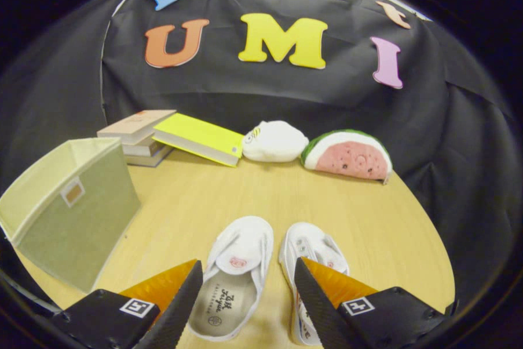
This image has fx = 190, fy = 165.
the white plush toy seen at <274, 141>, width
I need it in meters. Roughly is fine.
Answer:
Approx. 0.20 m.
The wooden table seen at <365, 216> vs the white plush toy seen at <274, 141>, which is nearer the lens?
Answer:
The wooden table.
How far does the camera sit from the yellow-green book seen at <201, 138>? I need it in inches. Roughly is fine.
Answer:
Approx. 20 in.
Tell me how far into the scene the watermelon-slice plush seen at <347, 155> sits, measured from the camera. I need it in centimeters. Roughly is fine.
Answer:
Approx. 46 cm.
